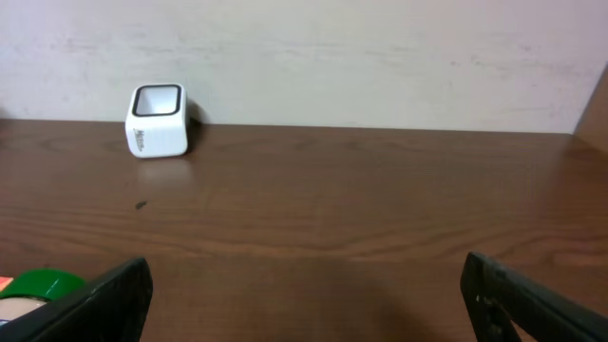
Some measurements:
- To aim at the green lid, where should the TCP go, across and up or down?
- Move the gripper 17.6 centimetres to the left and 8.7 centimetres down.
- I'd like the distance from the camera to the green lid.
- 20.9 centimetres from the camera.
